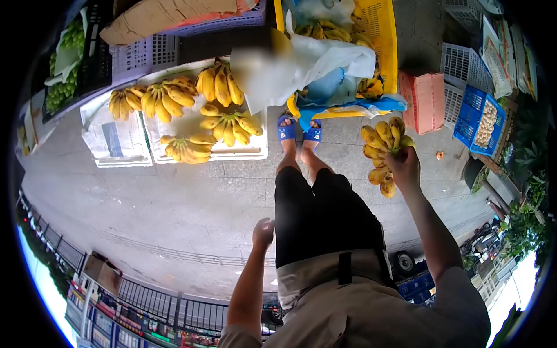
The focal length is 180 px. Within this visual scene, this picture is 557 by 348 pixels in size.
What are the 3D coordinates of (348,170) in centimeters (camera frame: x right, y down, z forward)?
(44.9, -3.3, 123.5)

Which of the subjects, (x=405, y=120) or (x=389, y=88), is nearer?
(x=389, y=88)

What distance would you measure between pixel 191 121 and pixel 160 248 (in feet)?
6.297

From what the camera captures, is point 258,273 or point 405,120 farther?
point 405,120

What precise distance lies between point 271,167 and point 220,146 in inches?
19.93

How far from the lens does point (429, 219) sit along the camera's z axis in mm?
320

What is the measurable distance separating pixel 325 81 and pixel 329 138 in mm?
492

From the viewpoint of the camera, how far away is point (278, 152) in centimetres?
113.7

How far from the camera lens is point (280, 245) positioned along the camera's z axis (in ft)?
1.694

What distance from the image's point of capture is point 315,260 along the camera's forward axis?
44.6 cm

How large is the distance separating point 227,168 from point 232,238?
0.794 metres

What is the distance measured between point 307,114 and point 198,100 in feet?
1.456

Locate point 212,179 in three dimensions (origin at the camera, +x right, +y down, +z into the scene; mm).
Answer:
(-525, 29, 1201)

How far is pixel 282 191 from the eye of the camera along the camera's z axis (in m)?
0.616

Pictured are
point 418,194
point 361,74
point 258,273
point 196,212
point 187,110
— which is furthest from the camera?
point 196,212

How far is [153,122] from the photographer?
62.6 cm

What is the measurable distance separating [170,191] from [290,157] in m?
1.059

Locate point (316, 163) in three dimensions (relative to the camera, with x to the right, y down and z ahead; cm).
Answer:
(15.1, -5.8, 89.1)

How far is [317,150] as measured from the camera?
45.17 inches

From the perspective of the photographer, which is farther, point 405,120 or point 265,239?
point 405,120

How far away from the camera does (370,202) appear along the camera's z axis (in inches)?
57.03

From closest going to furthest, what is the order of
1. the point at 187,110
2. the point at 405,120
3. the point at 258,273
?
1. the point at 258,273
2. the point at 187,110
3. the point at 405,120

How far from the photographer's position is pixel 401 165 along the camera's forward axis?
367mm
